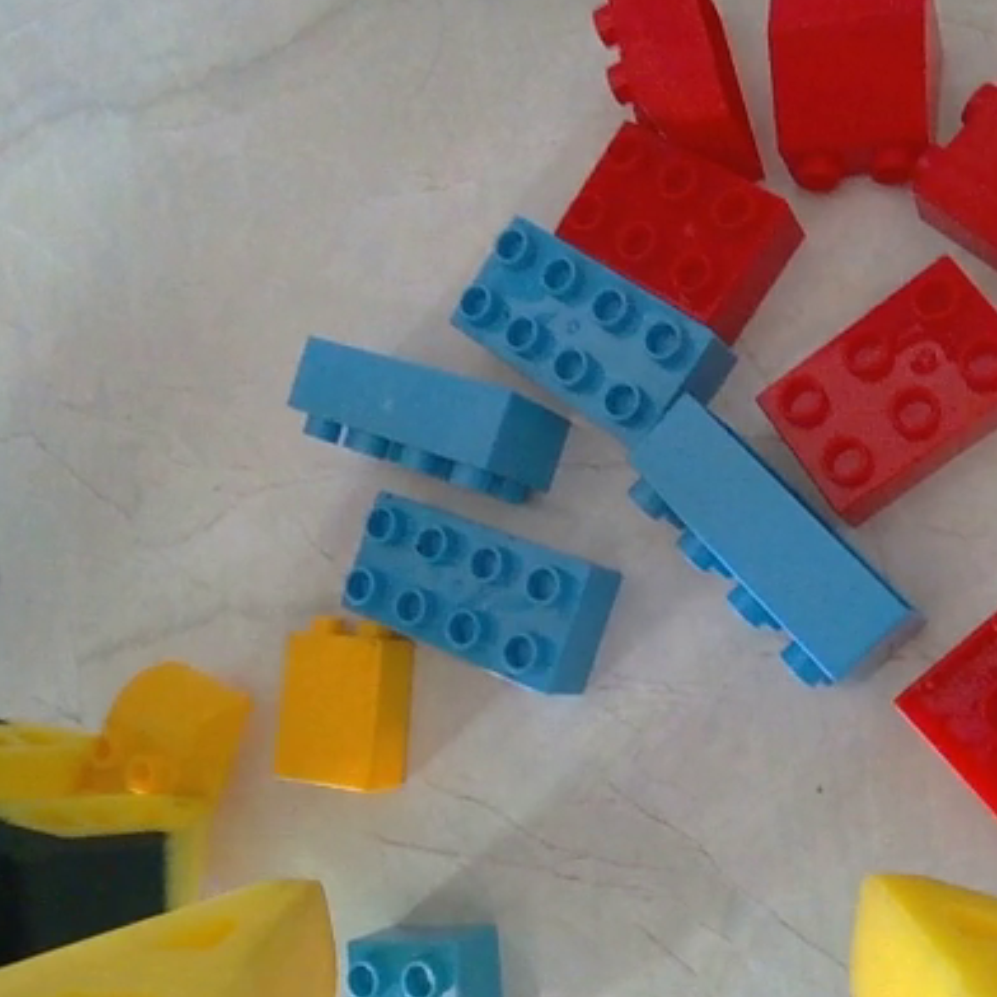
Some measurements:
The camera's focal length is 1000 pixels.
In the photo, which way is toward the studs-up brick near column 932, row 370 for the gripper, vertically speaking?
Up.

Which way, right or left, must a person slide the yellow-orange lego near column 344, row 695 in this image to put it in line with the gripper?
Right.

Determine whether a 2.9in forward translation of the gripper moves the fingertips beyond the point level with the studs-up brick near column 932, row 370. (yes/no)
No.

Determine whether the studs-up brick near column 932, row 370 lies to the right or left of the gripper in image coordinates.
Right.

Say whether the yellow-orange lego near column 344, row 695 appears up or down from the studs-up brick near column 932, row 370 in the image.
Down.

